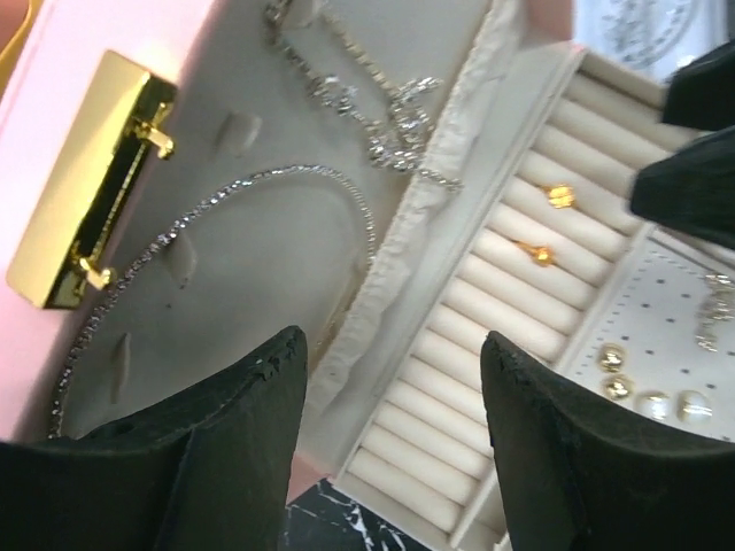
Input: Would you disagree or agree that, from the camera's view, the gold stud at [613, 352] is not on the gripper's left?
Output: agree
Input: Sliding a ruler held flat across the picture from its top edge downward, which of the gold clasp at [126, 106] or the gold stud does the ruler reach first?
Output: the gold clasp
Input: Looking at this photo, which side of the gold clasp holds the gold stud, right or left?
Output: right
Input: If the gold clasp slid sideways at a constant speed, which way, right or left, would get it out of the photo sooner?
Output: left
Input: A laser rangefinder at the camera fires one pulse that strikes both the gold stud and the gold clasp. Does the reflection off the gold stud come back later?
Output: yes
